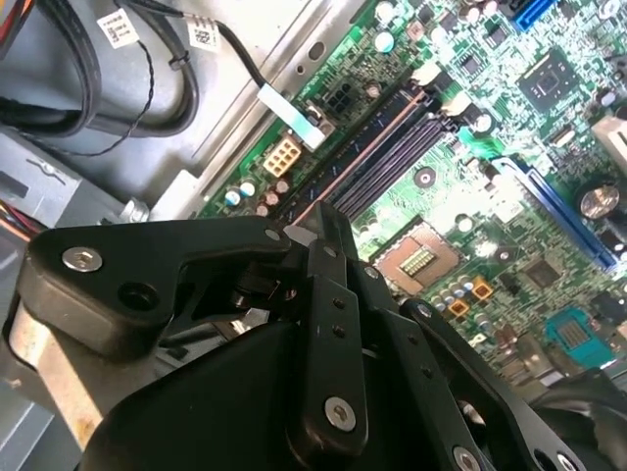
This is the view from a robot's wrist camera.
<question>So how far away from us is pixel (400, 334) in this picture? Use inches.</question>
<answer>3.6 in.</answer>
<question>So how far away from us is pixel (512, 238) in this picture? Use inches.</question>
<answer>9.1 in.</answer>
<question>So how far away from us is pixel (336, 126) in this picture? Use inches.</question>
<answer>7.7 in.</answer>
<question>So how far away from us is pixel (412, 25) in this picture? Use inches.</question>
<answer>6.8 in.</answer>
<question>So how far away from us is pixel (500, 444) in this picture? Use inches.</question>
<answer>3.3 in.</answer>
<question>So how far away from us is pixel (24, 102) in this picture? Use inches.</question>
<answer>8.0 in.</answer>
